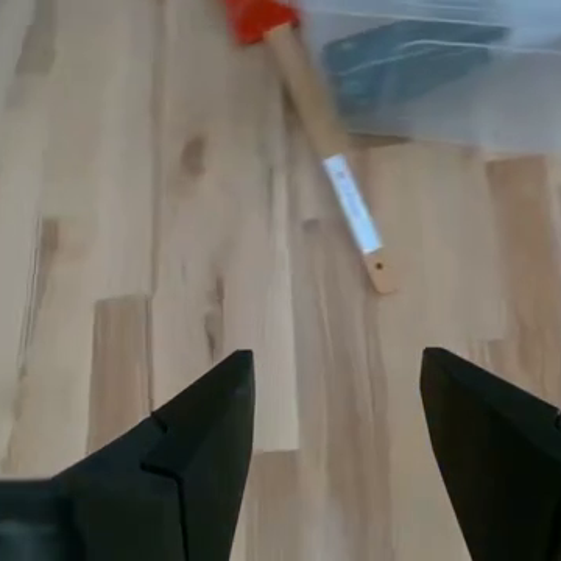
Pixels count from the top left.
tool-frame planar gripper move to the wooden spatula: Left 3.7 centimetres, up 10.6 centimetres
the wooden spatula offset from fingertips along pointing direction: 33.1 centimetres
